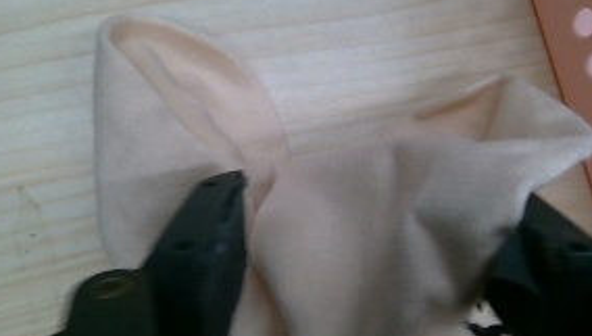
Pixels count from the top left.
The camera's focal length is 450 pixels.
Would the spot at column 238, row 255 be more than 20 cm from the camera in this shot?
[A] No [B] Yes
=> A
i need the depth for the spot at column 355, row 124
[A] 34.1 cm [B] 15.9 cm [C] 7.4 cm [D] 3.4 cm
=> B
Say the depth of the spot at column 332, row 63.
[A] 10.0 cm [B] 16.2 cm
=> B
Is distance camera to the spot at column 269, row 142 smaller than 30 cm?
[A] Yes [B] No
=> A
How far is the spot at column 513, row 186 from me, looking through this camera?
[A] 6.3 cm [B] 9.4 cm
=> B
